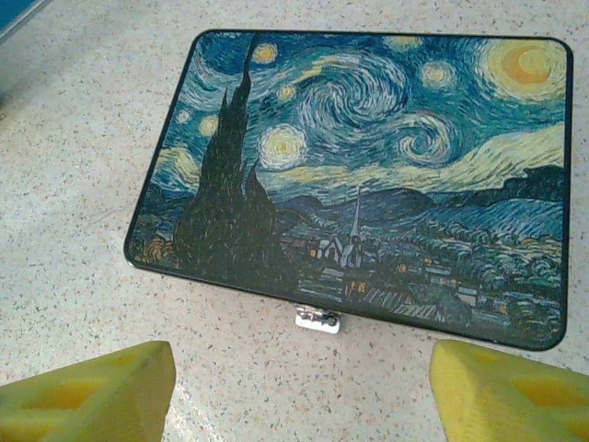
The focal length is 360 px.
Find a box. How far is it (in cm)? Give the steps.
Position in the image: (368, 175)
Edges: (145, 181), (569, 195)
Size in the image = sqrt((569 - 145)^2 + (195 - 181)^2) = 424 px
Actual size: about 24.4 cm
Distance from the camera = focal length * actual size / size in the image = 360 * 24.4 / 424 = 20.7 cm
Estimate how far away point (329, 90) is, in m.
0.227
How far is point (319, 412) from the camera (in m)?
0.253
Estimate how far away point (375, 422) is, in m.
0.245
